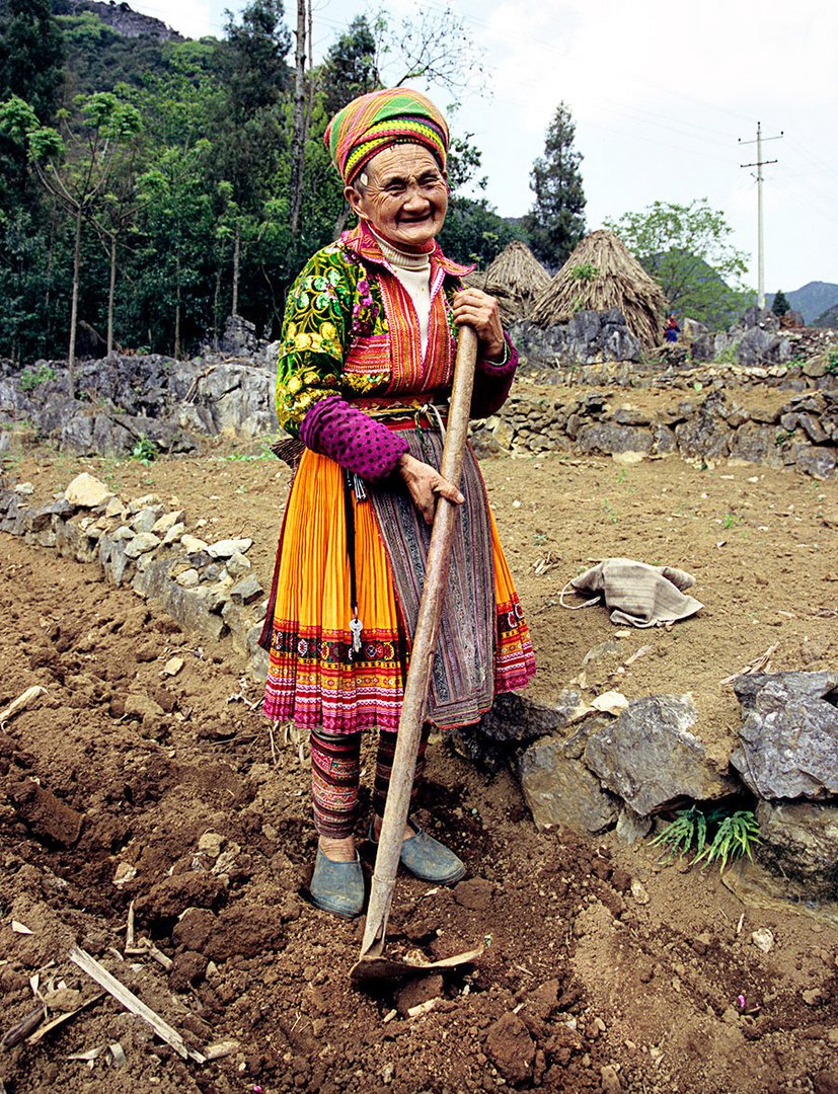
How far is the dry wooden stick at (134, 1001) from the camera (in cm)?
159.8
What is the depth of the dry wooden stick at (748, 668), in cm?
237.9
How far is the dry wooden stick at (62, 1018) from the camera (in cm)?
150.1
